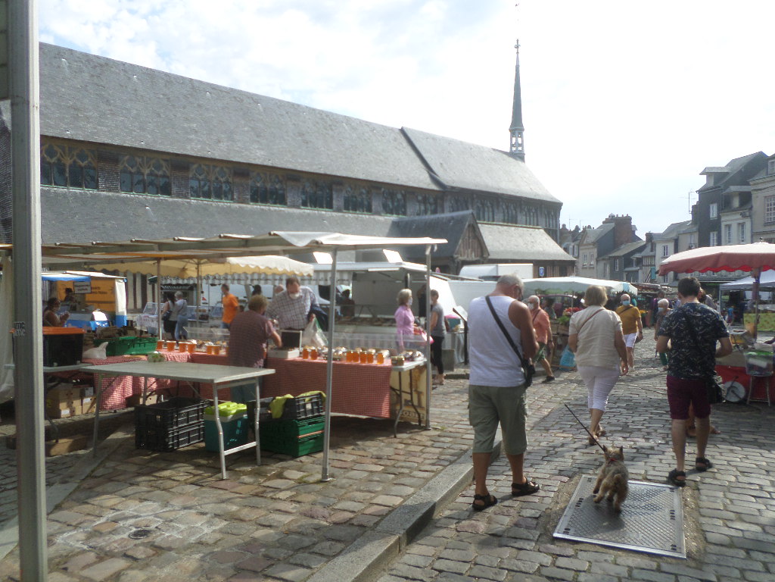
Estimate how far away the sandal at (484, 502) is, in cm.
410.0
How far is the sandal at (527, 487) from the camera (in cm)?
447.1
